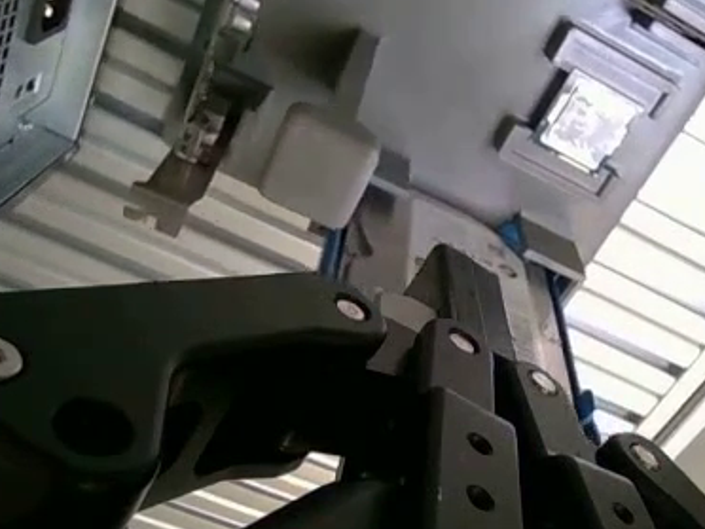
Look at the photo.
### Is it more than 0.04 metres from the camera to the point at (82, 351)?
yes

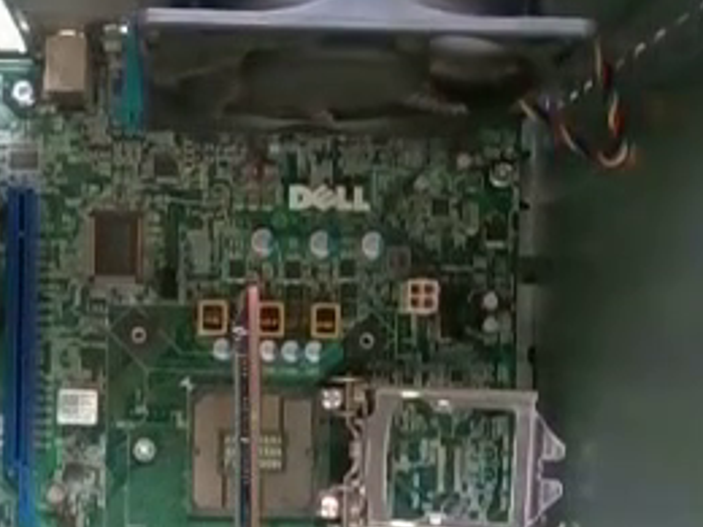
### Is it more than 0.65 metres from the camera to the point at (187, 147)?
no

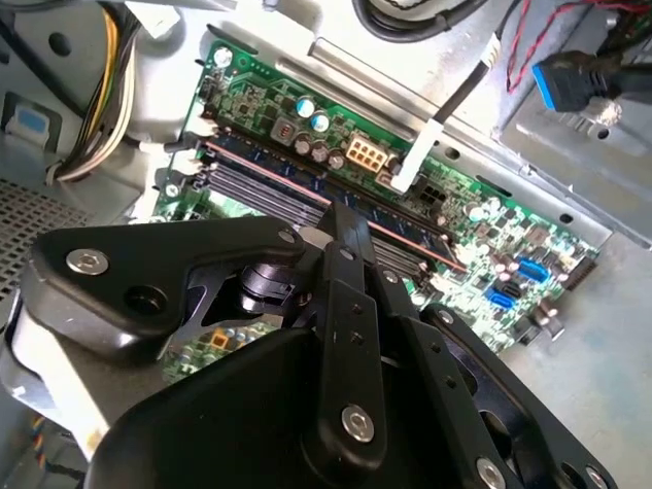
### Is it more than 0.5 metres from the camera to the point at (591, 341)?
no

